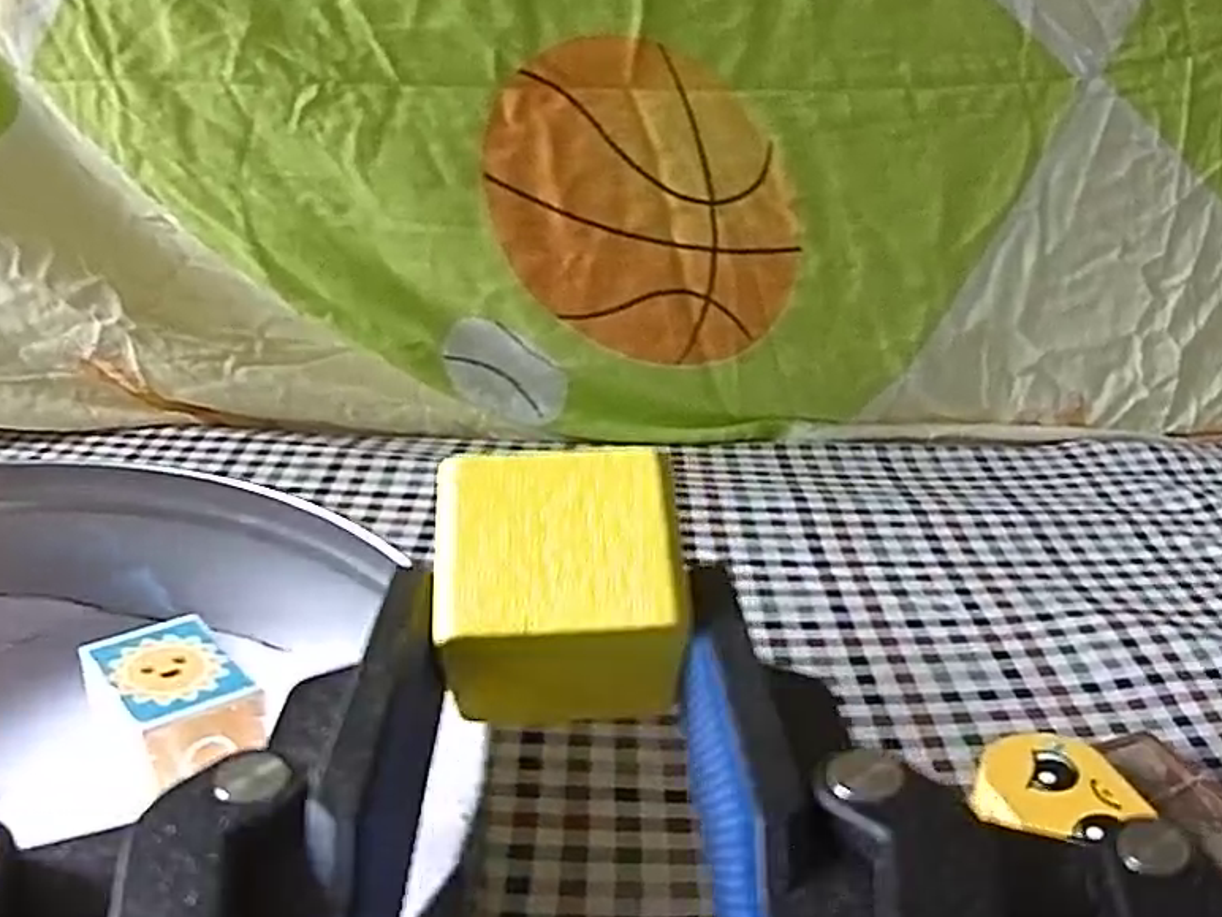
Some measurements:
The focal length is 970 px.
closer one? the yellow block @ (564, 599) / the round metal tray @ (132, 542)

The yellow block.

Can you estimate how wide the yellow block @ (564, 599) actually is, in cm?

About 2.8 centimetres.

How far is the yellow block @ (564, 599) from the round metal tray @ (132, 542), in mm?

About 240 millimetres.

